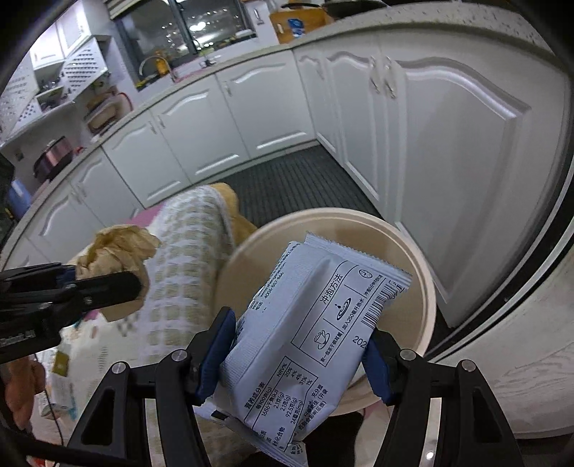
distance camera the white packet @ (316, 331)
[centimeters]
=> 9.1cm
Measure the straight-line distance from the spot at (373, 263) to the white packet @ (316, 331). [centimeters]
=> 4.5cm
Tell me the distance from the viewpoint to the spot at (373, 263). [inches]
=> 4.2in
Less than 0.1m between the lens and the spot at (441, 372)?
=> Yep
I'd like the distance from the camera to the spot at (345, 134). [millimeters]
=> 829mm
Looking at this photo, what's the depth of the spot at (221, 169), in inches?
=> 54.5in
